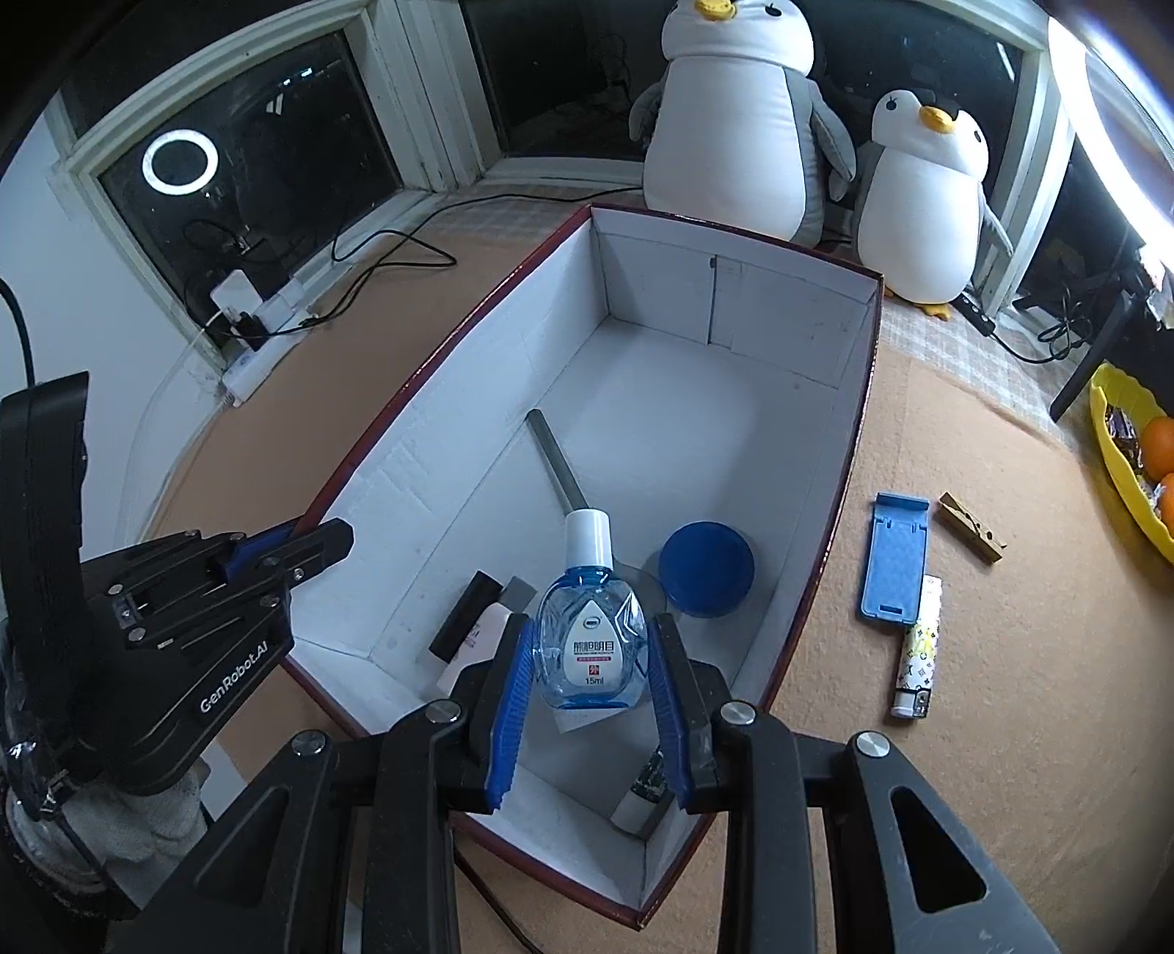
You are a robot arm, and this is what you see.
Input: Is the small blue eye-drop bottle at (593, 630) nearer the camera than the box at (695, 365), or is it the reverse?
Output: The small blue eye-drop bottle is closest.
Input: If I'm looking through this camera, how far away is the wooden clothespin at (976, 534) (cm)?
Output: About 20.6 centimeters.
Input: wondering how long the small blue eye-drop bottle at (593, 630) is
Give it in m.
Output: Maybe 0.055 meters.
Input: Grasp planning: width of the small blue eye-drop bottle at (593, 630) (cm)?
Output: Probably around 2.7 centimeters.
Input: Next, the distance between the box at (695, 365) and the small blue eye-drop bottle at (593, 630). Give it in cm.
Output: My estimate is 23.9 centimeters.
